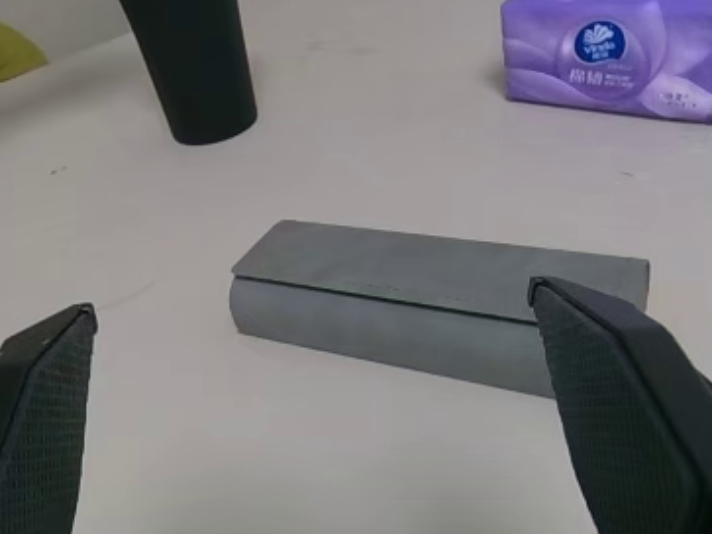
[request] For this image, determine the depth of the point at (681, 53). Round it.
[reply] 42 cm
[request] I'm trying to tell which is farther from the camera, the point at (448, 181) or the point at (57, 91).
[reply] the point at (57, 91)
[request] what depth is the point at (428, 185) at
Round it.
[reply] 43 cm
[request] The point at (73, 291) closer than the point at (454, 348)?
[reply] no
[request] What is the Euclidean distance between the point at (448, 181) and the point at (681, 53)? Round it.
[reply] 13 cm
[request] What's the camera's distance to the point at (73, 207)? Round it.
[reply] 48 cm
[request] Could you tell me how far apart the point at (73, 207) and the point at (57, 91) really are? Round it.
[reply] 25 cm
